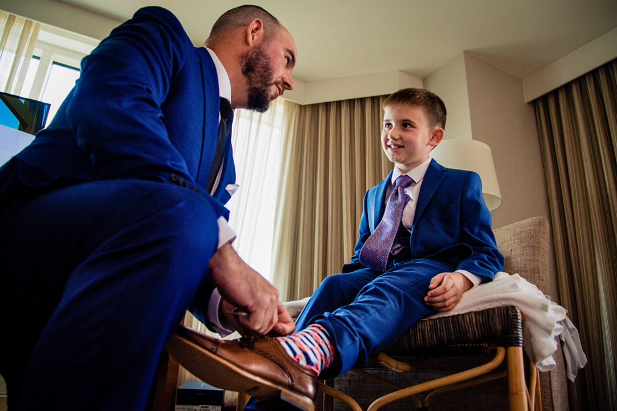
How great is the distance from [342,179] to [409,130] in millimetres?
1657

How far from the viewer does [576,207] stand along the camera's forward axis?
2.77 meters

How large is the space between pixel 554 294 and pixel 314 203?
1775mm

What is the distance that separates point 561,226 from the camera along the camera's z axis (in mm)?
2865

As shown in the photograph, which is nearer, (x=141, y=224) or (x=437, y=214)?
(x=141, y=224)

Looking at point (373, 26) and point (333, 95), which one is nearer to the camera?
point (373, 26)

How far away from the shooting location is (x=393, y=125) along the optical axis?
1.54 metres

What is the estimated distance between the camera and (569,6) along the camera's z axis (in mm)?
2557

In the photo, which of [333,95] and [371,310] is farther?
[333,95]

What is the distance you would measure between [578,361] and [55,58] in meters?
3.50

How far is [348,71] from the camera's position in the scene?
10.8ft

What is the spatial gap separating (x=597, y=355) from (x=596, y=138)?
1417mm

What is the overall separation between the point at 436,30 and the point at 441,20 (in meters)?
0.10

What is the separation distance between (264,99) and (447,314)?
761 millimetres

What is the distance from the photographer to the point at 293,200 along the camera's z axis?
10.4 ft

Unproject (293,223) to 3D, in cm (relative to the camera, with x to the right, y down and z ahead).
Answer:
(-11, 14, 310)

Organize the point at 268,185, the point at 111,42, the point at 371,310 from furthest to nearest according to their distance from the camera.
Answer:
the point at 268,185
the point at 371,310
the point at 111,42

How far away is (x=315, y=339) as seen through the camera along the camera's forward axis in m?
0.81

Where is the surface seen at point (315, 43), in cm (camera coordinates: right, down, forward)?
(5, -119, 300)

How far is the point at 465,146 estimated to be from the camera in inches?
85.6

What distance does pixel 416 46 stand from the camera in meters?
3.00

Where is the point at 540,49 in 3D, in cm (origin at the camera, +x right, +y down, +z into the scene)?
(169, -113, 295)

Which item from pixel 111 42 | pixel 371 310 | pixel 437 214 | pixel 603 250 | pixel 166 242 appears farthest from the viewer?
pixel 603 250
